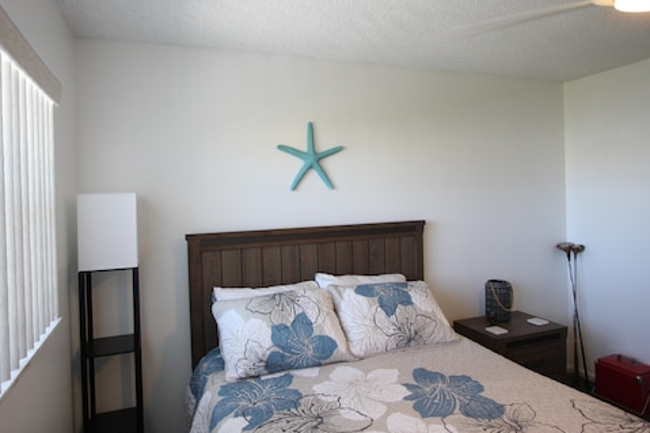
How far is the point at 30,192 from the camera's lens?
4.46ft

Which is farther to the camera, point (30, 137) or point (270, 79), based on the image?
point (270, 79)

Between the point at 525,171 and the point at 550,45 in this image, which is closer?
the point at 550,45

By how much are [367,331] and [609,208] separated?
8.04 ft

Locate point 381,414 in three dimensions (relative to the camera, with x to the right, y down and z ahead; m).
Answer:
(0.22, 0.79, 1.61)

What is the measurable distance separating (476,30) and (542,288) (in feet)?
7.65

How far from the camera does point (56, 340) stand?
1.72m

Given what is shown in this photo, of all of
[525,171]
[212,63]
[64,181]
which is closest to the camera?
[64,181]

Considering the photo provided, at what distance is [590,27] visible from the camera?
2.36 m

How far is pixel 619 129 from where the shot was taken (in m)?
3.19

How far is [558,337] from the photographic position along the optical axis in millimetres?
2916

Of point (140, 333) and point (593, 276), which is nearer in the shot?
point (140, 333)

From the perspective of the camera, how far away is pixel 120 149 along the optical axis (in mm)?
2179

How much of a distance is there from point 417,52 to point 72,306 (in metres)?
2.63

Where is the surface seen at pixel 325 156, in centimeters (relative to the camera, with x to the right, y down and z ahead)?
(-1, -42, 267)

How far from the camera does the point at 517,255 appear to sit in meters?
3.42

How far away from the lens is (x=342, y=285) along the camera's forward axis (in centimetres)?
244

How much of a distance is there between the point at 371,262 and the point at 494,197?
1.30m

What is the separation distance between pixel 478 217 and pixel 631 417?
1811 millimetres

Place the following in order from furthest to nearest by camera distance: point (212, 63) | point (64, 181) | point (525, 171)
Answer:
point (525, 171) > point (212, 63) > point (64, 181)

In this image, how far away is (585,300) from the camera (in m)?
3.52

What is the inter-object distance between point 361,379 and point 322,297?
501 millimetres

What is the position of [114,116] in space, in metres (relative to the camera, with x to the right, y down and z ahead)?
(-1.24, -0.59, 2.16)
